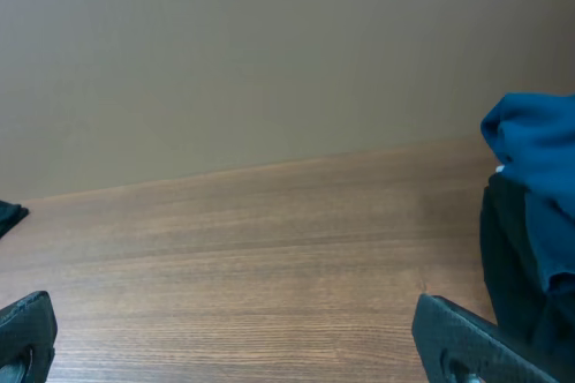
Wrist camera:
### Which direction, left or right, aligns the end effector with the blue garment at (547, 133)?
right

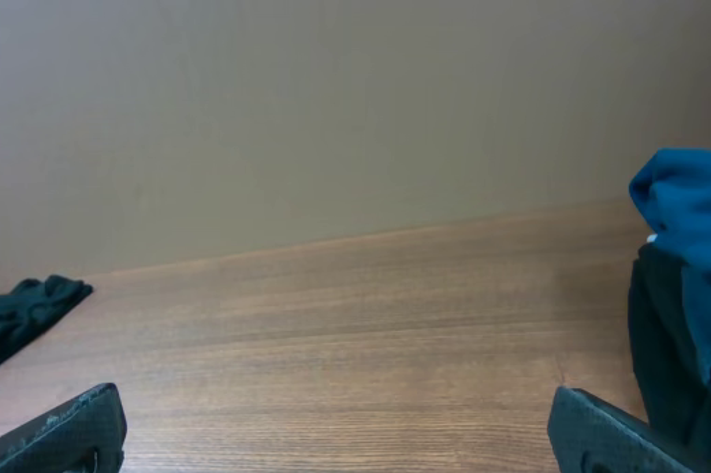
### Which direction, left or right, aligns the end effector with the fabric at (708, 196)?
right

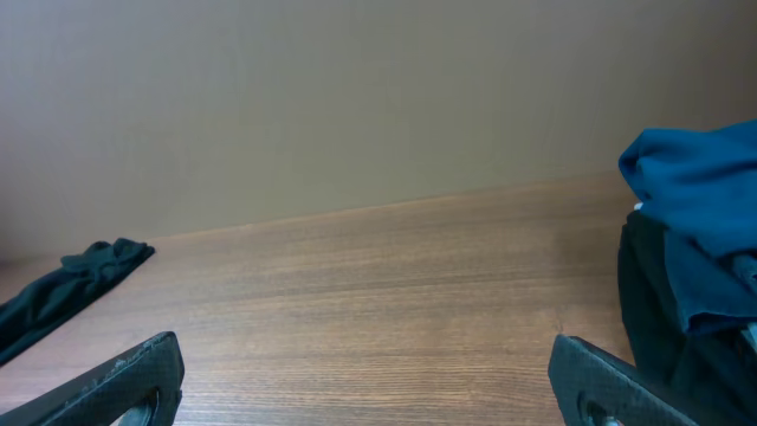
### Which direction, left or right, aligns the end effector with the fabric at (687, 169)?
right

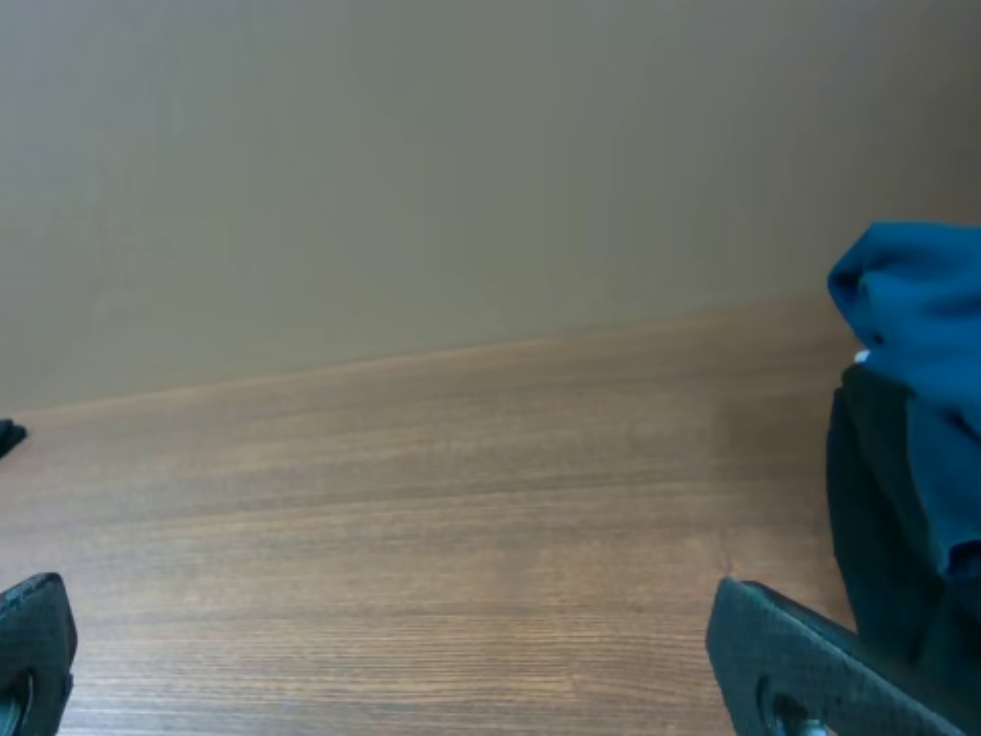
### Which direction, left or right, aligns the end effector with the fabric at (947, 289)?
right

